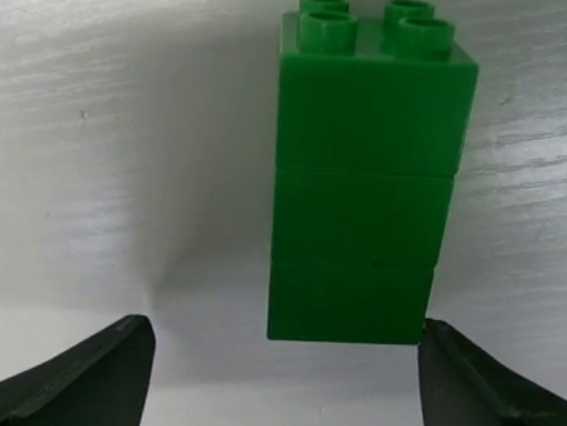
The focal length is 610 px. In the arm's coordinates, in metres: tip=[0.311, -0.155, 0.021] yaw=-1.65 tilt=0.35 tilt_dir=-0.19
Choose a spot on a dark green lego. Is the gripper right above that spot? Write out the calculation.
Dark green lego: pixel (377, 91)
Going straight down, the gripper lands at: (275, 310)
Offset right in the picture: about 0.018 m
Offset up in the picture: about 0.066 m
Picture right, in the arm's axes = (cos(yaw), sin(yaw)) = (cos(-1.65), sin(-1.65)) = (-0.079, -0.997)
Picture up, in the arm's axes = (-sin(yaw), cos(yaw)) = (0.997, -0.079)
Move = offset right * picture right + offset up * picture up = 0.018 * (-0.079, -0.997) + 0.066 * (0.997, -0.079) = (0.064, -0.023) m
Target = tip + move = (0.311, -0.155) + (0.064, -0.023) = (0.375, -0.178) m
Length of the move = sqrt(0.064^2 + (-0.023)^2) = 0.068 m
Lined up (within 0.02 m)? 0.068 >= 0.02, so no
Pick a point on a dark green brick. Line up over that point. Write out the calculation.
Dark green brick: pixel (335, 217)
Going straight down, the gripper lands at: (275, 310)
Offset right in the picture: about 0.013 m
Offset up in the picture: about 0.042 m
Picture right, in the arm's axes = (cos(yaw), sin(yaw)) = (cos(-1.65), sin(-1.65)) = (-0.079, -0.997)
Picture up, in the arm's axes = (-sin(yaw), cos(yaw)) = (0.997, -0.079)
Move = offset right * picture right + offset up * picture up = 0.013 * (-0.079, -0.997) + 0.042 * (0.997, -0.079) = (0.041, -0.016) m
Target = tip + move = (0.311, -0.155) + (0.041, -0.016) = (0.352, -0.171) m
Length of the move = sqrt(0.041^2 + (-0.016)^2) = 0.044 m
Lined up already (within 0.02 m)? 0.044 >= 0.02, so no
